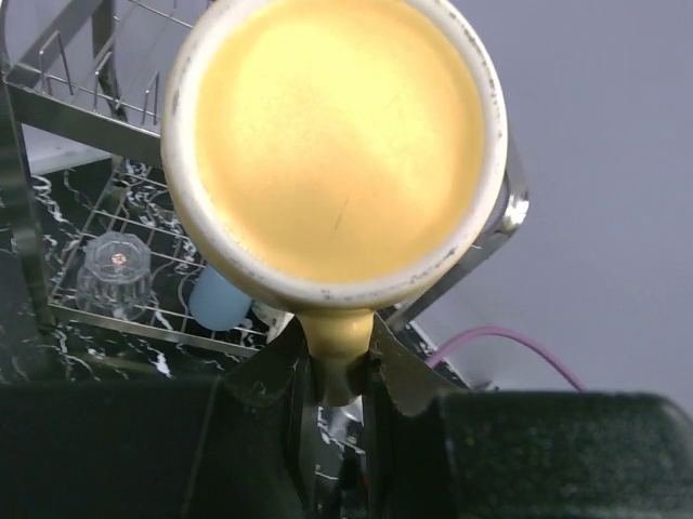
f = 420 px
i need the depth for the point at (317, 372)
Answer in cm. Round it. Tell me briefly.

The distance from the camera to the point at (317, 372) is 11 centimetres.

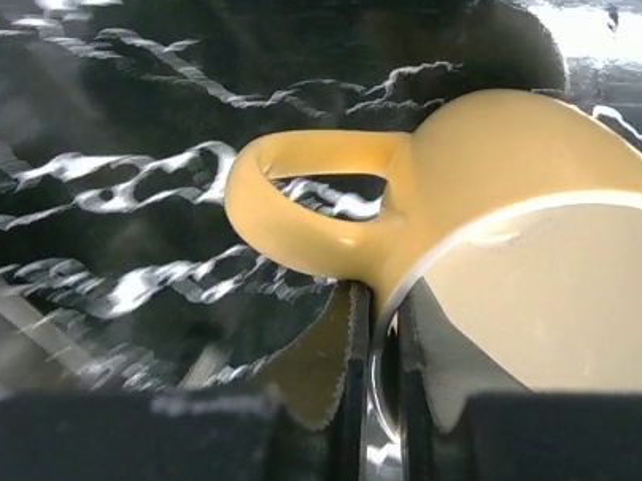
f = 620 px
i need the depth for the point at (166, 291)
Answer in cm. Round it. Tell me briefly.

The distance from the camera to the point at (166, 291) is 29 centimetres.

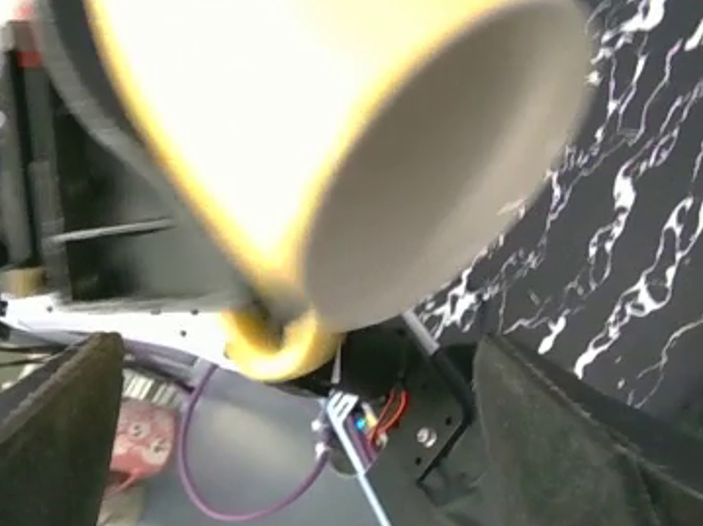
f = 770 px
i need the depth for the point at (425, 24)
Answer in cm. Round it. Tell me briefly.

The distance from the camera to the point at (425, 24) is 13 centimetres.

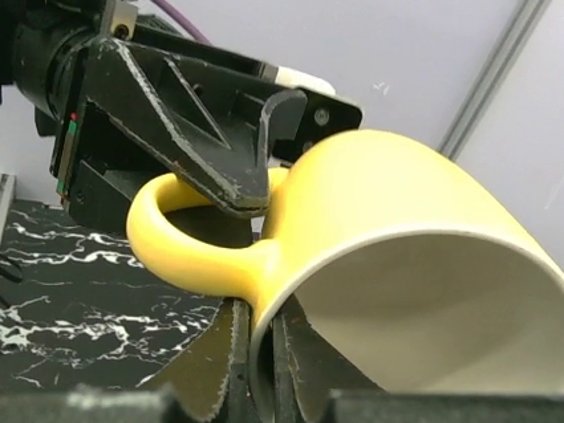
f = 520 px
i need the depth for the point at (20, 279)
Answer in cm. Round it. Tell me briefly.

The distance from the camera to the point at (20, 279) is 62 centimetres.

